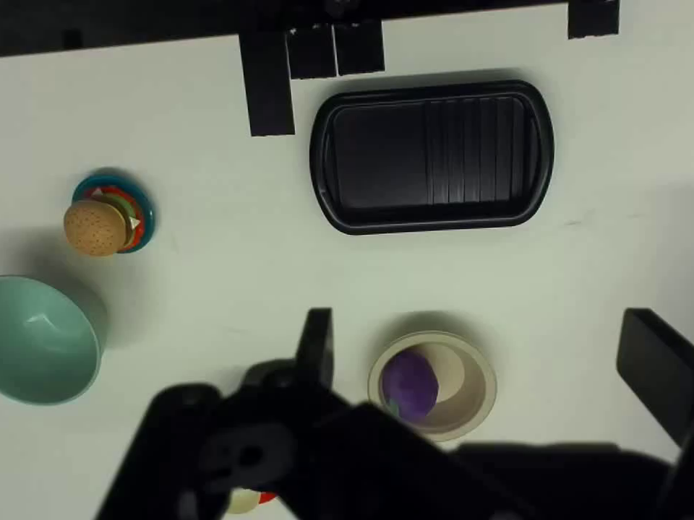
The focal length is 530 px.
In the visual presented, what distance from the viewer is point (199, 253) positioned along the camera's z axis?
0.659 m

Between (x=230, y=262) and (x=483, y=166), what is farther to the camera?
(x=230, y=262)

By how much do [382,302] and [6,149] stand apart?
0.475 metres

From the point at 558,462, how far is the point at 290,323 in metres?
0.599

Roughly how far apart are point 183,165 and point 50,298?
24.8cm

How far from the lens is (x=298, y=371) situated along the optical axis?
0.122m

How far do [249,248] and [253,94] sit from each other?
0.179 meters

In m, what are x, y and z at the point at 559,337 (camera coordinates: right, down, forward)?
(0.264, 0.096, 0.646)

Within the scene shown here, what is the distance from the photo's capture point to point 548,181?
56.5 centimetres

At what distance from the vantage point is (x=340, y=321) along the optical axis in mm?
670

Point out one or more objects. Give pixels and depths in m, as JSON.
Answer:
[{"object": "bowl", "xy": [472, 387], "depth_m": 0.658}]

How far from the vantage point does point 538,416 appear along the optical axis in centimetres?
68.8

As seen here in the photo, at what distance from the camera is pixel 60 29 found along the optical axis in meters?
1.334

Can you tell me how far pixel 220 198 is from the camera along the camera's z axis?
2.072ft

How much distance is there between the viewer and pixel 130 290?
68.6 centimetres

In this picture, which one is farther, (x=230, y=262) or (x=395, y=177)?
(x=230, y=262)

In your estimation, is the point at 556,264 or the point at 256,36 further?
the point at 556,264

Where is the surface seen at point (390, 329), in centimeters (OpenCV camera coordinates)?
(5.5, 8.8, 66.7)
